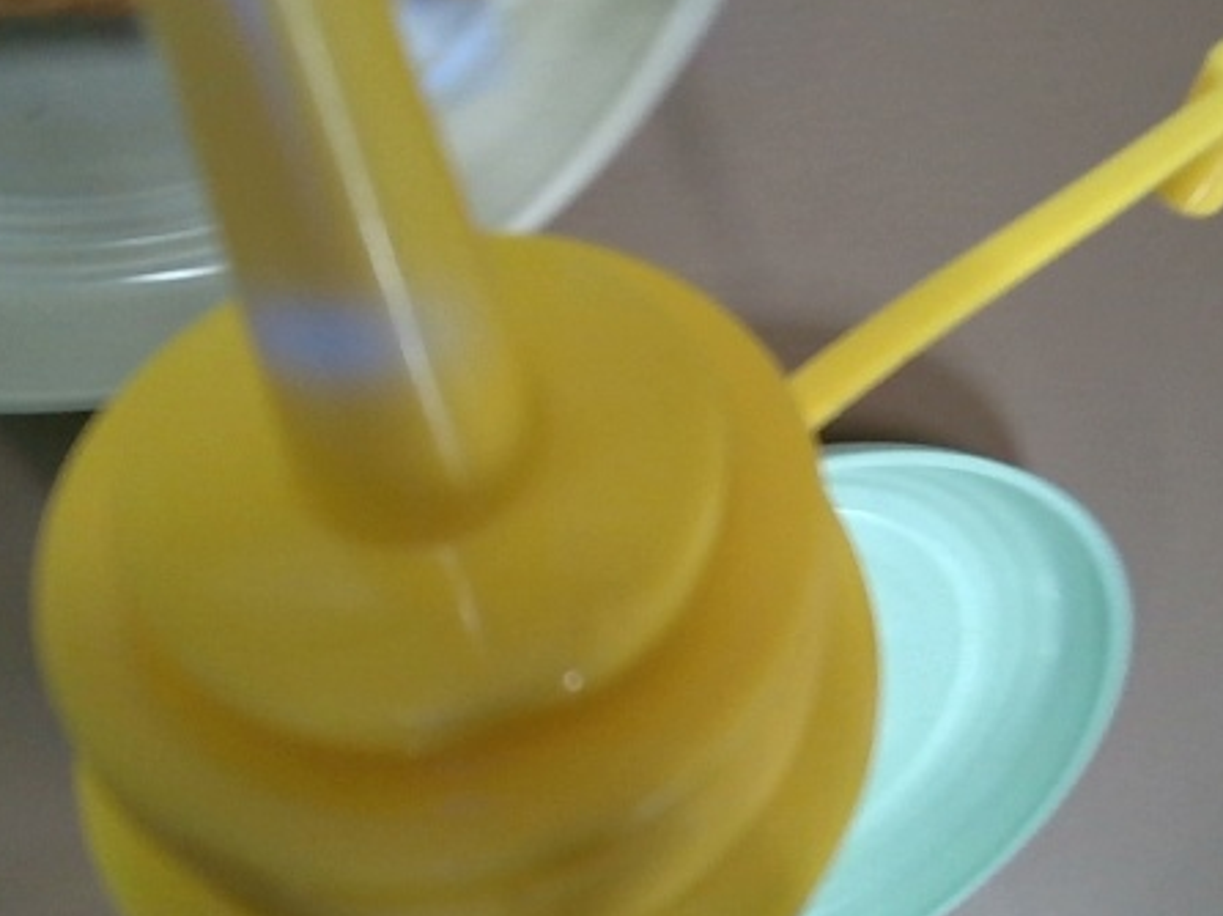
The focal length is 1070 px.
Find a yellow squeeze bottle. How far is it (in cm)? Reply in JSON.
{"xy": [453, 618], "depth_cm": 7.3}
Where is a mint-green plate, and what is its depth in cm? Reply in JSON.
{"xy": [1002, 599], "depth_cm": 28.1}
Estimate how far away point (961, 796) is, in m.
0.320
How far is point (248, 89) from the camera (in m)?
0.062
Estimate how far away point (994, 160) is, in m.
0.217
